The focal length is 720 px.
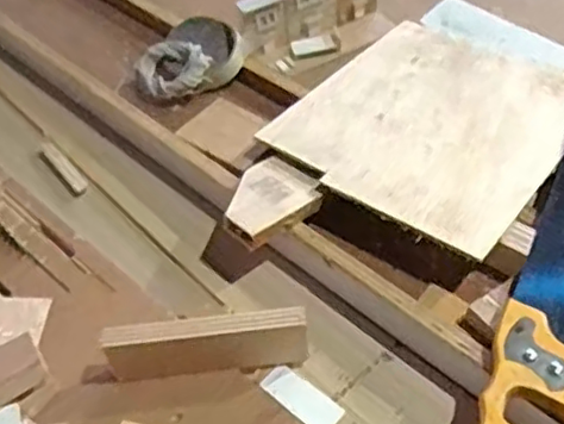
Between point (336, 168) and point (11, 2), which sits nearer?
point (336, 168)

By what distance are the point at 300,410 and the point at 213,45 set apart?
42.7 centimetres

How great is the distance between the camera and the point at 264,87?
0.834m

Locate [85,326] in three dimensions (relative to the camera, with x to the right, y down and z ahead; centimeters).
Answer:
(-16.6, 9.7, 61.5)

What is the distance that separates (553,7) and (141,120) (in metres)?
0.586

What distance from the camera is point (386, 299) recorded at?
1.949ft

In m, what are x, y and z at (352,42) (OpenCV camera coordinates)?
(0.088, -0.211, 0.899)

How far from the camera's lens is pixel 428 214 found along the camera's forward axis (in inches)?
24.42

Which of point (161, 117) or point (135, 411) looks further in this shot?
point (161, 117)

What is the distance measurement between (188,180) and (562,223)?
0.364 m

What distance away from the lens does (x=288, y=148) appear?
2.279 ft

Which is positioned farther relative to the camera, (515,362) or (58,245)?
(58,245)

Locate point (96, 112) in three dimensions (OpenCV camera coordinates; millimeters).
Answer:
(-202, -109, 801)

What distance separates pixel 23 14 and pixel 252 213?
1.762 feet

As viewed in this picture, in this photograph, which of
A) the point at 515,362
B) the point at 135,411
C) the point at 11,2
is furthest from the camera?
the point at 11,2

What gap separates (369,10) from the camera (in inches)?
36.87

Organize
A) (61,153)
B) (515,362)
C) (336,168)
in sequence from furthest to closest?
(61,153)
(336,168)
(515,362)

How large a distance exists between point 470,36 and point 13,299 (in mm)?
574

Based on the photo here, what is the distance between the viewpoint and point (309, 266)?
2.034ft

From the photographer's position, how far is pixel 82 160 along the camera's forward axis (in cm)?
76.9

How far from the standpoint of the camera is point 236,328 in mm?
551

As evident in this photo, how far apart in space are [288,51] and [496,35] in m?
0.250

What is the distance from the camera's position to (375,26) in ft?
3.002
